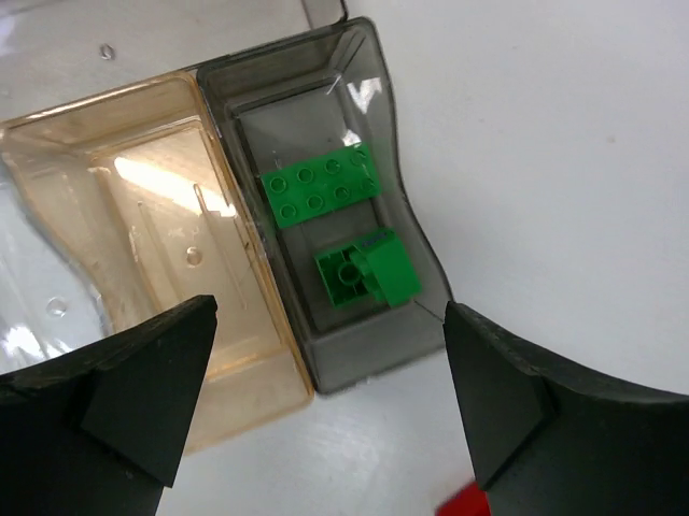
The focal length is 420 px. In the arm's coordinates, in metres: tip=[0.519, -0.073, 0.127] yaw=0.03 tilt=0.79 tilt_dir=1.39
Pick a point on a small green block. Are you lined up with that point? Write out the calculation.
Small green block: pixel (309, 188)
Spot straight below the gripper: (297, 269)
Error right in the image ≈ 0.006 m
Error up in the image ≈ 0.048 m
Image right, in the arm's axes = (cos(yaw), sin(yaw)) = (cos(0.03), sin(0.03)) = (1.000, 0.030)
Image up, in the arm's axes = (-sin(yaw), cos(yaw)) = (-0.030, 1.000)
Move = error right * image right + error up * image up = 0.006 * (1.000, 0.030) + 0.048 * (-0.030, 1.000) = (0.005, 0.048) m
New position = tip + move = (0.519, -0.073) + (0.005, 0.048) = (0.524, -0.025) m
Distance to move = sqrt(0.005^2 + 0.048^2) = 0.048 m
Lined up (within 0.02 m)? 0.048 >= 0.02, so no
